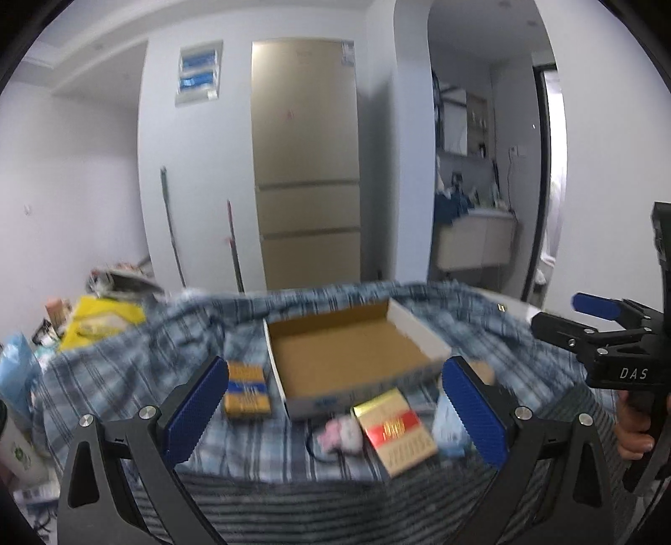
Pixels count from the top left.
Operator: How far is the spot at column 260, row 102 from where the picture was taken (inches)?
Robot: Around 38.5 in.
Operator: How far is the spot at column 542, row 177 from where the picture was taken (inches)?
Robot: Around 55.4 in.
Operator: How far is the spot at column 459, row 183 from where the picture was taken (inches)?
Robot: Around 68.4 in.
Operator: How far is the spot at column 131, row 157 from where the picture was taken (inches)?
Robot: Around 91.4 in.
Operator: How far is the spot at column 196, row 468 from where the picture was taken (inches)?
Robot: Around 7.8 in.
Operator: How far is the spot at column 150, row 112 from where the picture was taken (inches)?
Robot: Around 46.2 in.
